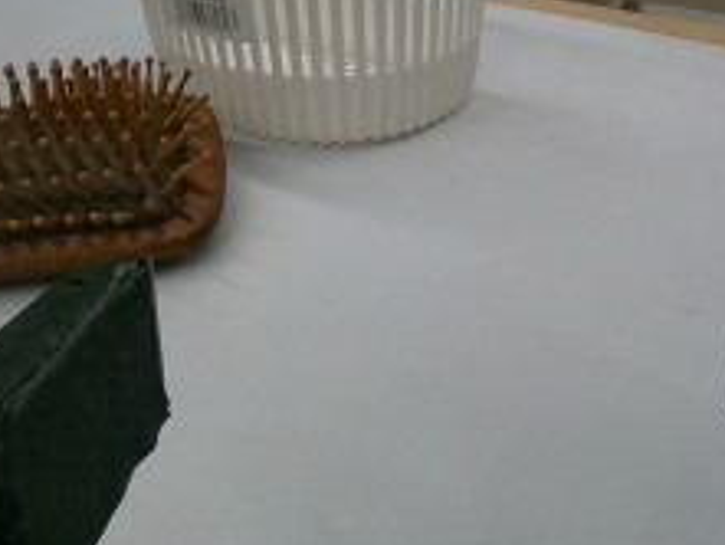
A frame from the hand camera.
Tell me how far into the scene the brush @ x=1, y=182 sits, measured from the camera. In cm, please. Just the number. 22.0
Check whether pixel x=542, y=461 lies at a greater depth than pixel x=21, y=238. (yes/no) No
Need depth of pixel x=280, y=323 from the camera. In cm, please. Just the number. 20.1
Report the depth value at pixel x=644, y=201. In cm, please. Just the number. 24.4
